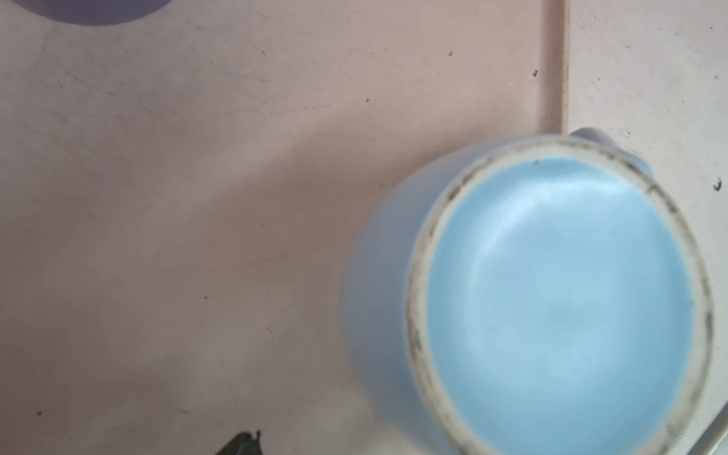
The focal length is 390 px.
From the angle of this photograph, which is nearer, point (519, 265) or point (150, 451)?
point (519, 265)

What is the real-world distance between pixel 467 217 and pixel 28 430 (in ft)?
0.561

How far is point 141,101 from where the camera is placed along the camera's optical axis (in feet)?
0.559

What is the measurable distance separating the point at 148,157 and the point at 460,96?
0.130 meters

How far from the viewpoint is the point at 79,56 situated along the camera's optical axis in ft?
0.565

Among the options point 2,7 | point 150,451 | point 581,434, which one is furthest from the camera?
point 2,7

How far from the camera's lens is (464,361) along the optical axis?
0.197ft

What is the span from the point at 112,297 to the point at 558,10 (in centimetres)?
22.6

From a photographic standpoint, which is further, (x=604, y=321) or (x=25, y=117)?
(x=25, y=117)

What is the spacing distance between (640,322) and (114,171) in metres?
0.179

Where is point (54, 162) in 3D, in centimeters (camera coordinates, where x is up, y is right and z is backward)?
(2.2, -11.2, -16.6)

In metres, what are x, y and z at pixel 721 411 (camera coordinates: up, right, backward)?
(-0.084, 0.175, -0.163)

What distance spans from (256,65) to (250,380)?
0.119 m

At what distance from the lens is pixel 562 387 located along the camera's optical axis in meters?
0.060

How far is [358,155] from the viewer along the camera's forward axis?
17.0 centimetres

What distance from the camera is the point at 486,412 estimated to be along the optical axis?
5.9 cm

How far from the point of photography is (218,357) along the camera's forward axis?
0.516 feet

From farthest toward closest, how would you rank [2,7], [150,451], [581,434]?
[2,7] > [150,451] > [581,434]

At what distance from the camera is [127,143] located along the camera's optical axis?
168mm

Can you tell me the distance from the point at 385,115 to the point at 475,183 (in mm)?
118

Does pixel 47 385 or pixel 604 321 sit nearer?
pixel 604 321

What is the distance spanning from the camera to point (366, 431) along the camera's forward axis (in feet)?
0.508

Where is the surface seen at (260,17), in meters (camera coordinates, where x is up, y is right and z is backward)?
(0.084, -0.042, -0.177)
